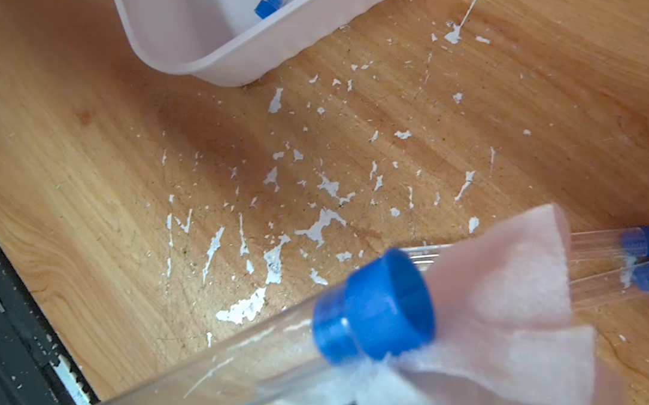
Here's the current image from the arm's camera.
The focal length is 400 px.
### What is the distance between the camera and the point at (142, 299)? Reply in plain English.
Relative to the camera, the point at (142, 299) sits at a depth of 33.3 cm.

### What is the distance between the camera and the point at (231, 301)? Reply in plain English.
Relative to the camera, the point at (231, 301) sits at a depth of 30.7 cm.

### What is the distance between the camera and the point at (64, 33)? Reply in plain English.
Relative to the camera, the point at (64, 33) sits at a depth of 39.2 cm.

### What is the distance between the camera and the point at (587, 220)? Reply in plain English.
Relative to the camera, the point at (587, 220) sits at a depth of 22.8 cm.

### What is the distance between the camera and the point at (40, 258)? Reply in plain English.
Relative to the camera, the point at (40, 258) sits at a depth of 37.0 cm.

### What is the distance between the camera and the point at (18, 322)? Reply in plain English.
Relative to the camera, the point at (18, 322) sits at a depth of 37.4 cm.

